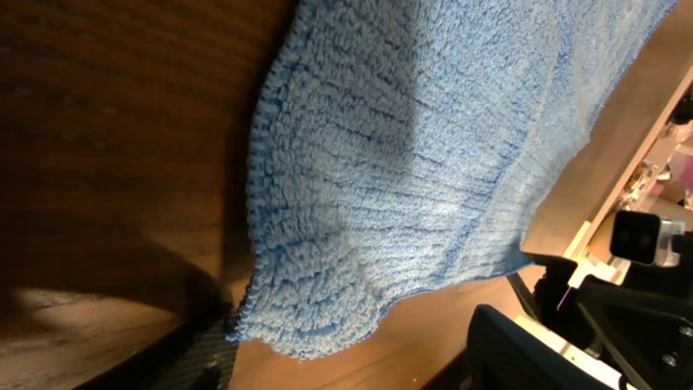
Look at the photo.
How far must the fingertips go to be at the cloth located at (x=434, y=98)?
A. 7.1 centimetres
B. 14.6 centimetres
A
